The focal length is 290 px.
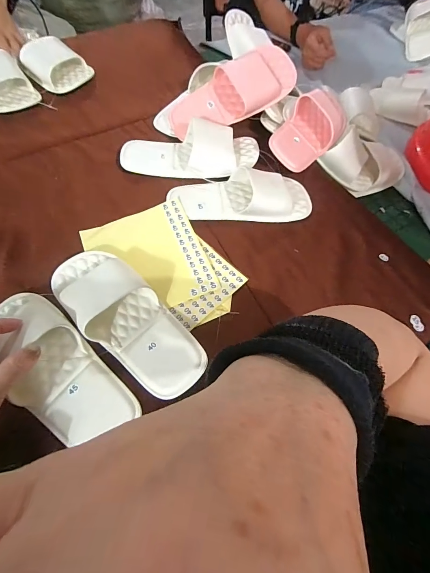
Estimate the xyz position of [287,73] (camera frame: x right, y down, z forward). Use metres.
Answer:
(0.129, -0.381, 0.531)

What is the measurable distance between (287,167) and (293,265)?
0.610 ft

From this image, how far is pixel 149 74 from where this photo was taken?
65.0cm

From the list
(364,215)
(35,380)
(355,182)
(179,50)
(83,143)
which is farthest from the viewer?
(179,50)

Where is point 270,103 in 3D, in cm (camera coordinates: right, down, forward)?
(10.1, -33.1, 53.4)

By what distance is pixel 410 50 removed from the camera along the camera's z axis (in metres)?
0.970

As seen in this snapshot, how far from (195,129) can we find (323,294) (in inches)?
13.16

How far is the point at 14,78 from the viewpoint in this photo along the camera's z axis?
0.593 m

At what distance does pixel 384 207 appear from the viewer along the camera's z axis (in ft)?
2.069

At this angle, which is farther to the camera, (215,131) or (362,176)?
(362,176)

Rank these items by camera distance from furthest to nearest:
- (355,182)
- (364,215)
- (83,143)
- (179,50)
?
1. (179,50)
2. (355,182)
3. (83,143)
4. (364,215)

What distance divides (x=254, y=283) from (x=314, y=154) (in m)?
0.309

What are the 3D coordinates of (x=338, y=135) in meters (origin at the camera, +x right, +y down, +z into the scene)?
(0.236, -0.290, 0.566)

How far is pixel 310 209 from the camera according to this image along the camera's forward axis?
1.563ft

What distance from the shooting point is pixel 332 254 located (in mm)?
441

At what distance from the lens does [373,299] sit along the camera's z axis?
40.7 cm

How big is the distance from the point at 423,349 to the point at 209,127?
450 millimetres

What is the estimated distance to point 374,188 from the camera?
0.622 m

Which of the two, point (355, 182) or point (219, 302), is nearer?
point (219, 302)

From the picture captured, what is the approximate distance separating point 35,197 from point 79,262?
0.179m

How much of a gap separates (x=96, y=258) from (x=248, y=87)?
38.4 cm

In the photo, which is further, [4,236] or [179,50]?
[179,50]

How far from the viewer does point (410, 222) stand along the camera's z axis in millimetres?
607
